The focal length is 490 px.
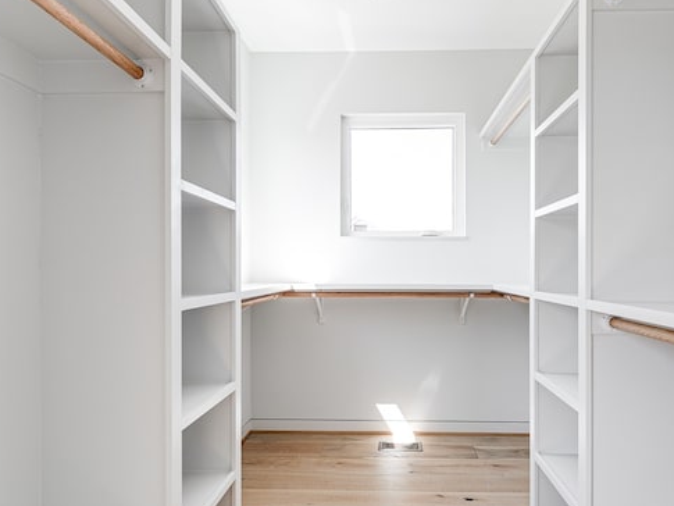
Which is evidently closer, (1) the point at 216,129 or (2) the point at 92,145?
(2) the point at 92,145

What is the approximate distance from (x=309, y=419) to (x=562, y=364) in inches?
64.5

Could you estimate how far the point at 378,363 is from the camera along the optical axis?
2865 millimetres

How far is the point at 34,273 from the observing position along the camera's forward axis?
46.0 inches

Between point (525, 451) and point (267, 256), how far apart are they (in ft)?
5.90

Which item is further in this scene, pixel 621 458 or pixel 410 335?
pixel 410 335

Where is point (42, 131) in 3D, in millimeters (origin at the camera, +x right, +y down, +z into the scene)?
(-672, -278, 1196)

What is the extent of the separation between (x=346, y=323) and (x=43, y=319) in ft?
6.20

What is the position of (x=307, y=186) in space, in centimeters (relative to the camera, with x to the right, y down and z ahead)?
(-17, -39, 293)

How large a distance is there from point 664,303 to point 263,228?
2.19 m

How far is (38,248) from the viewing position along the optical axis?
1175mm

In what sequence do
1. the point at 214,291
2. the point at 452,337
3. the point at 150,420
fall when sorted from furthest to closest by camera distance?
the point at 452,337 > the point at 214,291 > the point at 150,420

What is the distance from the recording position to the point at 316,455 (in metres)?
2.54

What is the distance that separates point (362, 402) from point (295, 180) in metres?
1.37

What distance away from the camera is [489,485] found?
2.10 metres

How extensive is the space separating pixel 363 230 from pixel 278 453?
52.7 inches

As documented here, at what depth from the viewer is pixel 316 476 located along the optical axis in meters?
2.27

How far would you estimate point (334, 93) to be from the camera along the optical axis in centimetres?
291

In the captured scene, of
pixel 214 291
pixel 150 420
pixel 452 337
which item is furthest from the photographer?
pixel 452 337

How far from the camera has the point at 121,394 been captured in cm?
113

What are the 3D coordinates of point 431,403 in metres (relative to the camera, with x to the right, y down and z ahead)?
(0.56, 0.89, 2.81)

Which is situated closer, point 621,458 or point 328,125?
point 621,458

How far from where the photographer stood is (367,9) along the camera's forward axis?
2450 millimetres
